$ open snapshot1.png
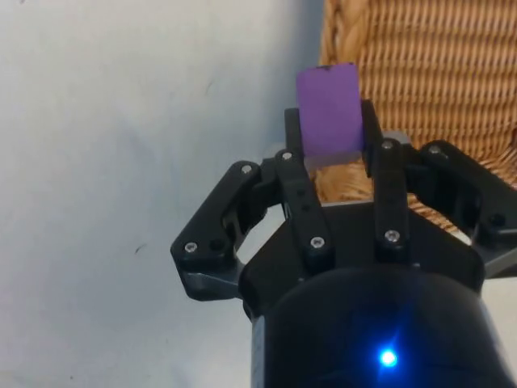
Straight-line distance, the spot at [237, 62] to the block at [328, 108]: 173 mm.
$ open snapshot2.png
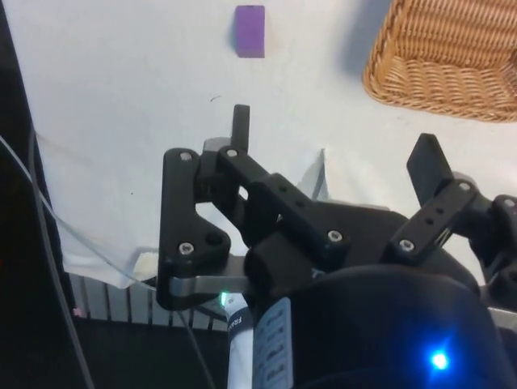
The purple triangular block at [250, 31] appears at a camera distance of 505 mm.
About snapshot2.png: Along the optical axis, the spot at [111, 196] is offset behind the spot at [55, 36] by 180 mm.
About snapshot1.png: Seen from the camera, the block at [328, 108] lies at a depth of 206 mm.
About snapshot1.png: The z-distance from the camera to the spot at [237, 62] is 360 mm.
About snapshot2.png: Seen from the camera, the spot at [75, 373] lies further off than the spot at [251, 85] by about 484 mm.
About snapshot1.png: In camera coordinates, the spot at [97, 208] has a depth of 433 mm.
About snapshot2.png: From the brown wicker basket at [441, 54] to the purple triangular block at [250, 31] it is 204 mm.
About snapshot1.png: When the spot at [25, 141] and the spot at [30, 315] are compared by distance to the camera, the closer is the spot at [25, 141].
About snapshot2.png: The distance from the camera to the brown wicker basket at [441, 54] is 525 mm.
